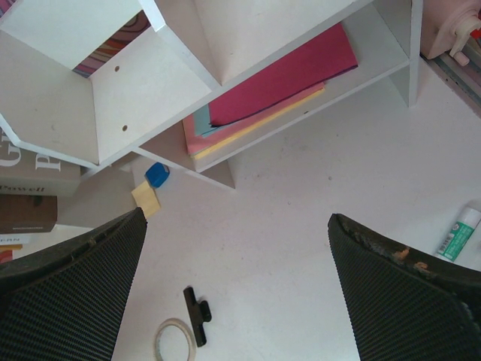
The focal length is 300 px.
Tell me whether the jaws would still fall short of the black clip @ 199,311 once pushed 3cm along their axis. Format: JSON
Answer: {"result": true}
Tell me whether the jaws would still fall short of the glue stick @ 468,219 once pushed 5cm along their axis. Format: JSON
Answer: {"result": true}
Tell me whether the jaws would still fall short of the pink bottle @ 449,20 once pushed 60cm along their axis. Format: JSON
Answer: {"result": false}
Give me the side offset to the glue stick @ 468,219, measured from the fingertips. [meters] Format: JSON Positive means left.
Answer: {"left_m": -0.28}
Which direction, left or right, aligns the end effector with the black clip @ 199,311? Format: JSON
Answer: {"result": "left"}
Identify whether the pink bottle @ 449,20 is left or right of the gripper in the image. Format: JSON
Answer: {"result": "right"}
